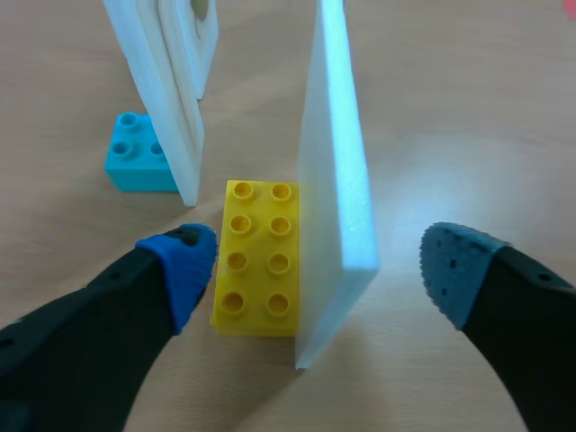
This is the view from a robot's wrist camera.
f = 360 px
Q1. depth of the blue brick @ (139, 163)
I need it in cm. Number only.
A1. 15.1

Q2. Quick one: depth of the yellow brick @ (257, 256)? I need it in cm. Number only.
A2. 13.9

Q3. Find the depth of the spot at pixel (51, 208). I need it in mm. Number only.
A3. 159

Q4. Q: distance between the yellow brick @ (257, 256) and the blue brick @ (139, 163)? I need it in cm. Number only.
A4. 6.6

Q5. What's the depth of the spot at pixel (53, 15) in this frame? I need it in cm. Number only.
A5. 21.4

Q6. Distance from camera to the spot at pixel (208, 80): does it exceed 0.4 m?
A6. No

